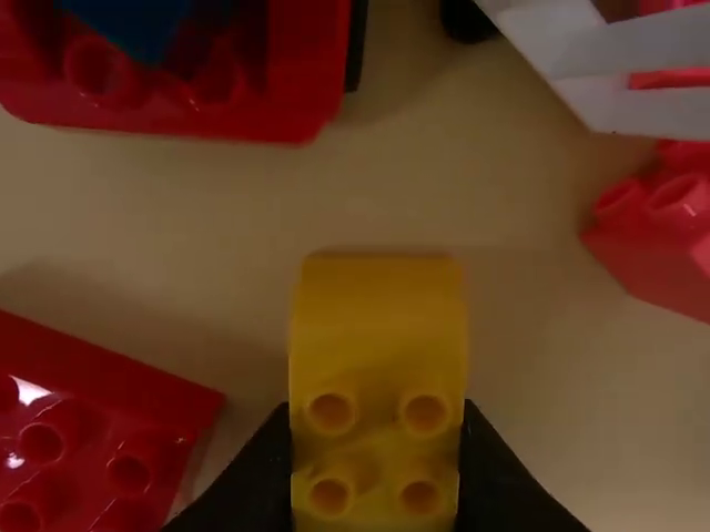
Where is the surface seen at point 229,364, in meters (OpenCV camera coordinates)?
(-0.031, 0.021, 0.099)

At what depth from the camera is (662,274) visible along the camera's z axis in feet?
0.243

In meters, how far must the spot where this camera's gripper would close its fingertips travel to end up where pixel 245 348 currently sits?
0.032

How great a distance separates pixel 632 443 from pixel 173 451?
0.101 m

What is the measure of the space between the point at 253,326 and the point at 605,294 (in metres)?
0.078

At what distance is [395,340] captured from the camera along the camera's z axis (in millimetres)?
78

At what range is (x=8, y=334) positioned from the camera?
9.2 centimetres

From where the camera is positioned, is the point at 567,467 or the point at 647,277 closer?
the point at 647,277

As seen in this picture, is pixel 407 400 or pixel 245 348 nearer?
pixel 407 400

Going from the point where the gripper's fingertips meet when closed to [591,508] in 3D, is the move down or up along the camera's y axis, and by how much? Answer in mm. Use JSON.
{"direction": "down", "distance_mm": 23}

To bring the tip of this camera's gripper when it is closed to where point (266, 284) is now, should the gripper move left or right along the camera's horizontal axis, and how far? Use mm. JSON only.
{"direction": "left", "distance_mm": 22}

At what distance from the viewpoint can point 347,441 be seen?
3.09 inches

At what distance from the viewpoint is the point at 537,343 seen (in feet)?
0.317

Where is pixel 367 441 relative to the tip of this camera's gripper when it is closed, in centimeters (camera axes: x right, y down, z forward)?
(0.0, -0.3, -1.6)

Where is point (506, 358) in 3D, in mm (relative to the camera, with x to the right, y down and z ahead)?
(32, 20, 97)

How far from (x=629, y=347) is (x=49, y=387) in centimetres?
12.2

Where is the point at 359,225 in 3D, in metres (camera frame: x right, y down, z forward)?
(-0.001, -0.010, 0.093)

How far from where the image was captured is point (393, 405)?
0.257 feet

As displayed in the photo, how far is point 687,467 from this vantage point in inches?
3.96

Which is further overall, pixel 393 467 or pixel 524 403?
pixel 524 403

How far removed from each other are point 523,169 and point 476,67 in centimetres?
2.3

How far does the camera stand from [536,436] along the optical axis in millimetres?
100

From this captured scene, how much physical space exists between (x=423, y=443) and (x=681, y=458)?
6.8 centimetres

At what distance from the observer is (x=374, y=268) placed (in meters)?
0.089

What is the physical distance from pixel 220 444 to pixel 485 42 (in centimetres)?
10.7
